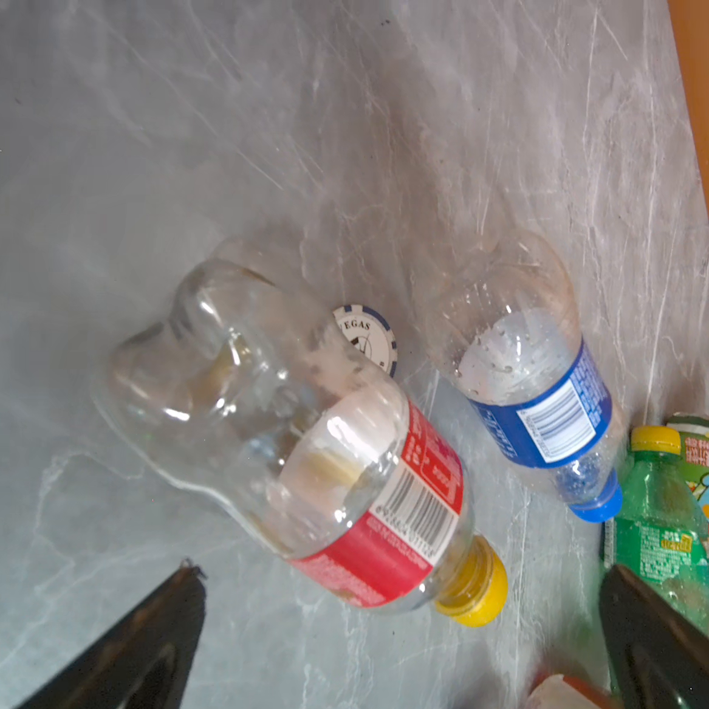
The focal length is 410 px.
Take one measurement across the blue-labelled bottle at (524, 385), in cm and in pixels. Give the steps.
Physical size ≈ 5.1 cm
Endpoints: (475, 406), (593, 358)
Apparent size = √((593 - 475)² + (406 - 358)²) = 127 px
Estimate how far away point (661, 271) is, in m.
0.324
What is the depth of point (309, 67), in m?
0.160
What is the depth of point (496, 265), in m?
0.148
